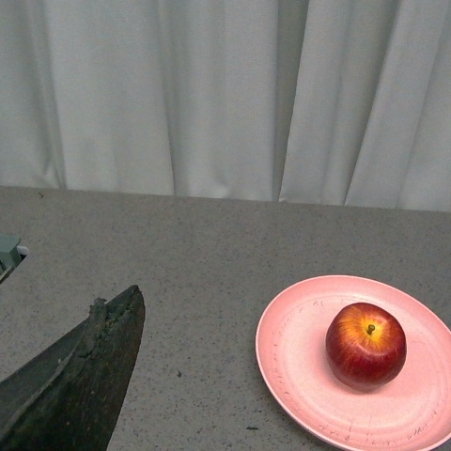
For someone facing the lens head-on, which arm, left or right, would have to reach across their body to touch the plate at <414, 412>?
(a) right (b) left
a
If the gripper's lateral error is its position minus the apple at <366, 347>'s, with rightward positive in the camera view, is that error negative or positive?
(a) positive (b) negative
b
